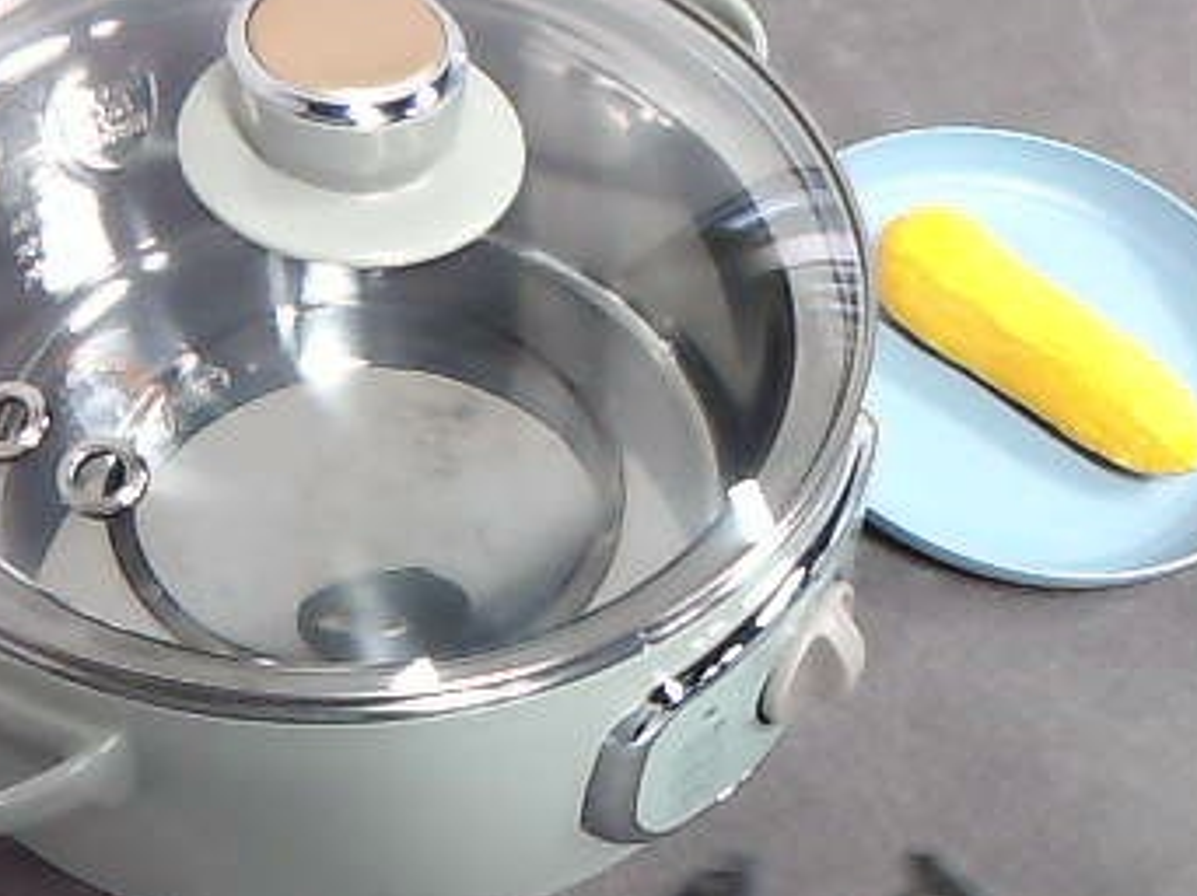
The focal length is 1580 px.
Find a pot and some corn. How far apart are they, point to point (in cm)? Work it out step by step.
Pot: pixel (313, 330), depth ≈ 43.6 cm
Corn: pixel (964, 295), depth ≈ 53.5 cm
Difference in the image plane ≈ 18.9 cm
Depth difference = 53.5 - 43.6 = 9.9 cm
Distance = √(difference in the image plane² + depth difference²) = √(18.9² + 9.9²) = 21.3 cm
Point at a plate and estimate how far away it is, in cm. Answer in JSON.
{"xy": [981, 488], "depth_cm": 52.9}
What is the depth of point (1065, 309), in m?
0.541
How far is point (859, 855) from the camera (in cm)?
45.6
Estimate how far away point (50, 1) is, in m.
0.386
